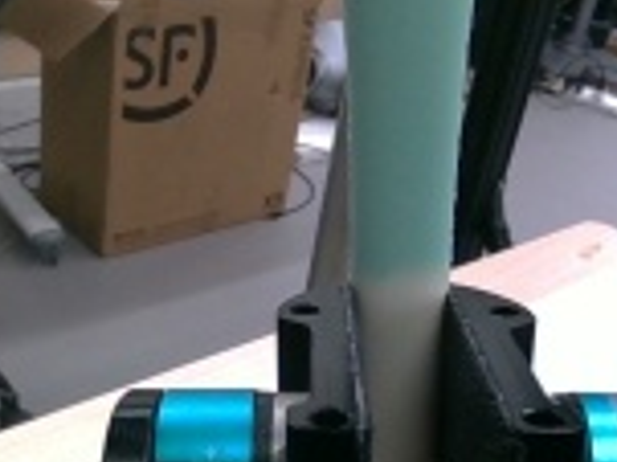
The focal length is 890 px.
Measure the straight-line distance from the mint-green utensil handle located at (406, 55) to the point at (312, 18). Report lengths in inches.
78.8 in.
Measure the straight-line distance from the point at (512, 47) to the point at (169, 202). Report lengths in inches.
32.0 in.
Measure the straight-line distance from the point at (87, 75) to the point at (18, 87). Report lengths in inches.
36.7 in.
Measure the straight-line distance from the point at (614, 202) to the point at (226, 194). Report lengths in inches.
53.7 in.
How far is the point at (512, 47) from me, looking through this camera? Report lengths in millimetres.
1572 mm.
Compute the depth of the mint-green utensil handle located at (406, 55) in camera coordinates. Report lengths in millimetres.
86 mm.
